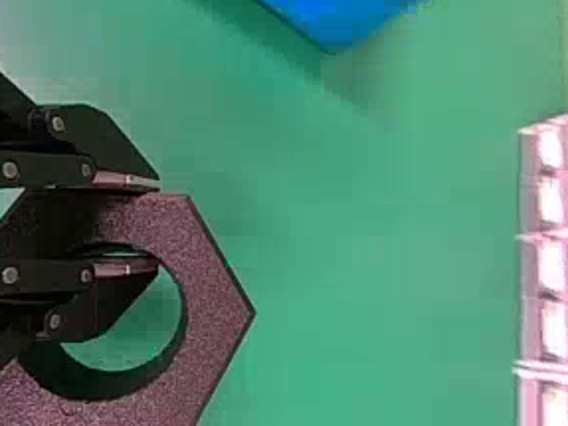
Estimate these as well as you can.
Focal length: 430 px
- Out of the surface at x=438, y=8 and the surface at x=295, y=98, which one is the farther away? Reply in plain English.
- That's the surface at x=438, y=8.
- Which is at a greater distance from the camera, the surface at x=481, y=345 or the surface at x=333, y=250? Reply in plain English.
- The surface at x=481, y=345, I'd say.
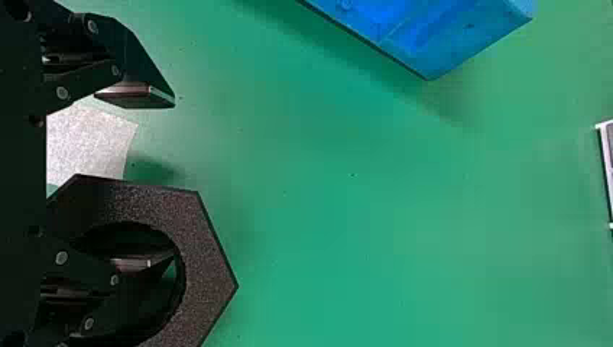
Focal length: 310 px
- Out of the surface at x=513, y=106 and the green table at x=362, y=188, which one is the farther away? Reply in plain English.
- That's the surface at x=513, y=106.
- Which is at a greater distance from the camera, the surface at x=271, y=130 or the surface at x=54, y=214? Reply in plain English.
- The surface at x=271, y=130, I'd say.
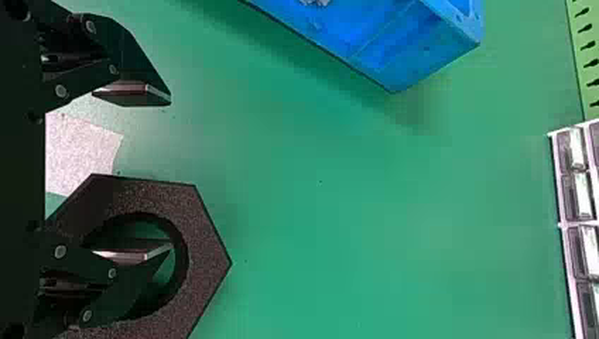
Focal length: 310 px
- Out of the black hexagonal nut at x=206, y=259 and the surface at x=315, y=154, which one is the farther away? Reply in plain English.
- That's the surface at x=315, y=154.
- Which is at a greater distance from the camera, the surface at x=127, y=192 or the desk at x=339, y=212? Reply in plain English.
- The desk at x=339, y=212, I'd say.
